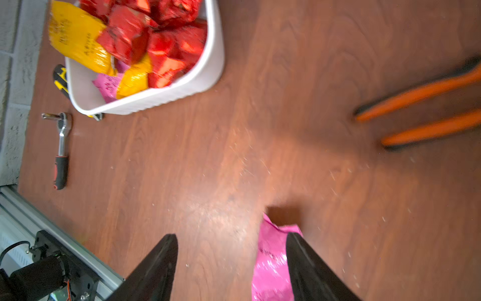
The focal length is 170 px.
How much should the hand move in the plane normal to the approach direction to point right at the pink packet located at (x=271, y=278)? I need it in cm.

3.9 centimetres right, 10.4 centimetres down.

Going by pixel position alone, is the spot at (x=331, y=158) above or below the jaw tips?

Above.

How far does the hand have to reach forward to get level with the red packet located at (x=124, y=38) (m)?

Roughly 0.153 metres.

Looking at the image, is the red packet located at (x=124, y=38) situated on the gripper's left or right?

Left.

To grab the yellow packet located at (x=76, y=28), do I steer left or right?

Left.

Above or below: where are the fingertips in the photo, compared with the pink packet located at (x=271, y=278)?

Above.

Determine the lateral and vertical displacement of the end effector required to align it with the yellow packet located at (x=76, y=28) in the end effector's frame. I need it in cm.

21.0 centimetres left, 12.0 centimetres up.

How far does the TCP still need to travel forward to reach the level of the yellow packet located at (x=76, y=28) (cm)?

Roughly 20.0 centimetres.

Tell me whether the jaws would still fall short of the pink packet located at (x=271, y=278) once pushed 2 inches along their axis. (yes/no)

No.

